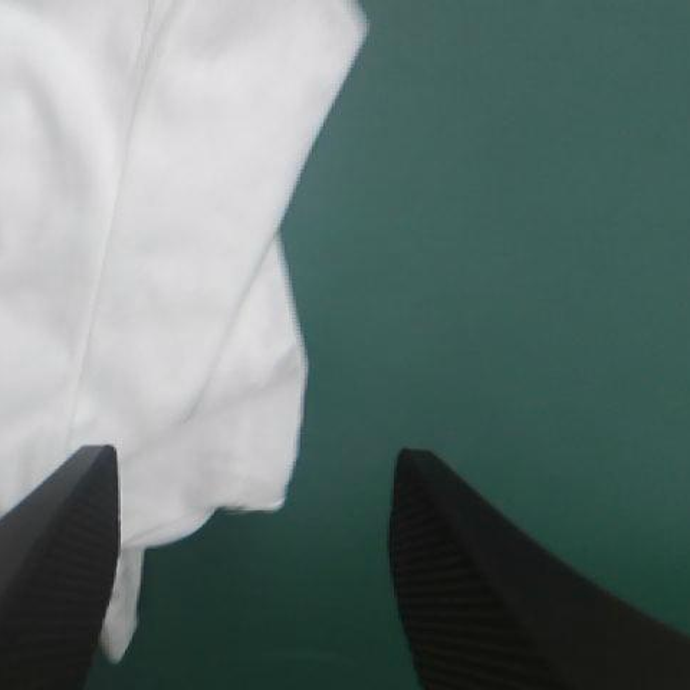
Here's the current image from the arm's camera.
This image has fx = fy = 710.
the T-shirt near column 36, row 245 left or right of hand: left
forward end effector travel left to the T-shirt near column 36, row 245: 5.8 inches
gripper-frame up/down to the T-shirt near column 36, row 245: up 0.2 inches
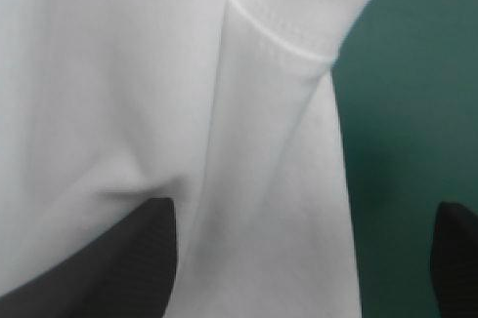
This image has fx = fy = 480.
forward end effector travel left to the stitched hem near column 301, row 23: 1.1 inches
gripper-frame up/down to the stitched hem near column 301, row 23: up 1.9 inches
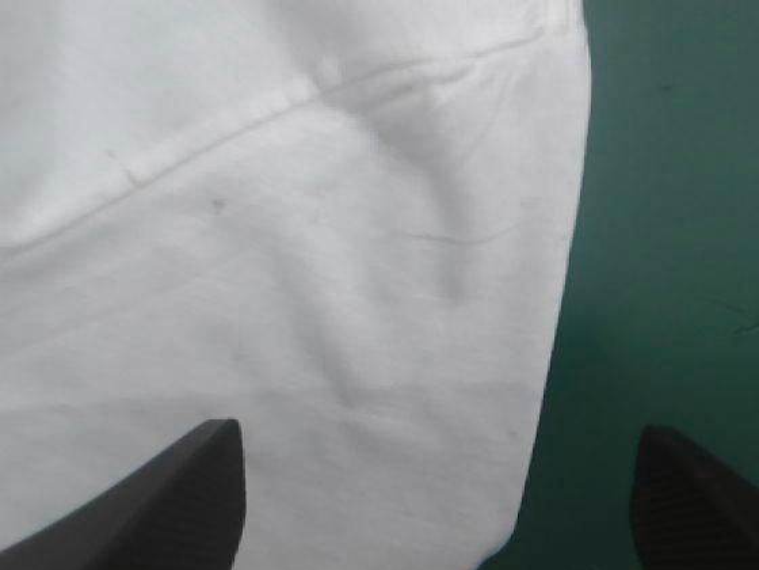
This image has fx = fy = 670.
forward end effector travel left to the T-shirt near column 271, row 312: 2.1 inches
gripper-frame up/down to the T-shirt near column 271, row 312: up 0.3 inches
